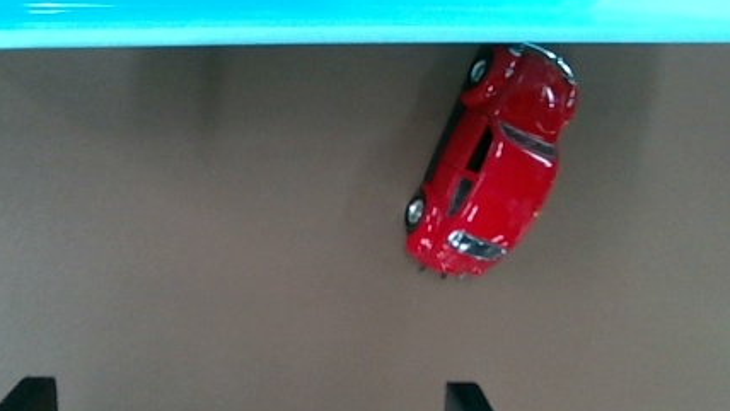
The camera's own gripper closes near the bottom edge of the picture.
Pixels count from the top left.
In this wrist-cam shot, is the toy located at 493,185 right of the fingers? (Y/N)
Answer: Y
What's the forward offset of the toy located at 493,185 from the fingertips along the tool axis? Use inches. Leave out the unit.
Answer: 3.8
